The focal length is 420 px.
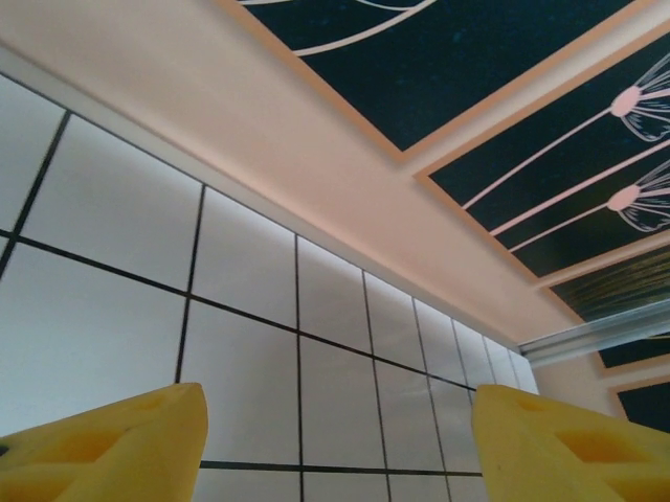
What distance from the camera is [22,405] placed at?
7.23 inches

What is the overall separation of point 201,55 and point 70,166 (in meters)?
0.11

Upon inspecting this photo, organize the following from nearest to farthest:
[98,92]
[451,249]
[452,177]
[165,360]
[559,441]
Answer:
[559,441] < [165,360] < [98,92] < [452,177] < [451,249]

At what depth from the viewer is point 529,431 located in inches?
2.75

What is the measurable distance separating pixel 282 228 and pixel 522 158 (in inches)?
9.27

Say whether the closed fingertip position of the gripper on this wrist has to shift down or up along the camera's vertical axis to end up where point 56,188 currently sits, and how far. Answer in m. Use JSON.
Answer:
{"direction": "up", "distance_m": 0.071}

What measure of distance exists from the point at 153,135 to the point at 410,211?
257 millimetres

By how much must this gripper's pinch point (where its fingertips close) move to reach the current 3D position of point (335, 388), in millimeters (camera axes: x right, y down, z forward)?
(1, 78, 250)

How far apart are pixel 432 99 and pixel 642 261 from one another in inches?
17.99

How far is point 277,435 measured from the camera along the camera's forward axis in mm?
281

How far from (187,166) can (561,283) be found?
0.55m

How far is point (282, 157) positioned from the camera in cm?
36.0

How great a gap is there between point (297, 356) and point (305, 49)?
226 millimetres

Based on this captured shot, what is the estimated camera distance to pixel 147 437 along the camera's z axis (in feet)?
0.22

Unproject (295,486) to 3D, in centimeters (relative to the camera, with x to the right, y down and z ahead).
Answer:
(-2.5, 15.6, 27.4)

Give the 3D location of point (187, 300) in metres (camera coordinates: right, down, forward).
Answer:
(-0.095, 0.031, 0.271)

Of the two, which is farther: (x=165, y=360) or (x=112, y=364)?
(x=165, y=360)

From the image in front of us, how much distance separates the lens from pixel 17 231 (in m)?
0.21

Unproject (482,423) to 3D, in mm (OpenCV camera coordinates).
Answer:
(32, 37, 89)

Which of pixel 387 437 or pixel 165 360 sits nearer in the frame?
pixel 165 360

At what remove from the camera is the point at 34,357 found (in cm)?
19.4

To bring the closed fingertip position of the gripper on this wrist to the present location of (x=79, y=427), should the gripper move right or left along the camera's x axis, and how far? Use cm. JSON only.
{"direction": "left", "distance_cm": 4.6}

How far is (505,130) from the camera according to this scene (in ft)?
1.17

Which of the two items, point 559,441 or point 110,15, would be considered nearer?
point 559,441

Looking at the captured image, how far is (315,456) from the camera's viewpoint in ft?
0.97

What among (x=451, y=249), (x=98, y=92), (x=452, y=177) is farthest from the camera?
(x=451, y=249)

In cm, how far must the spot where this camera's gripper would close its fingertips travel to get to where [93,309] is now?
18.5
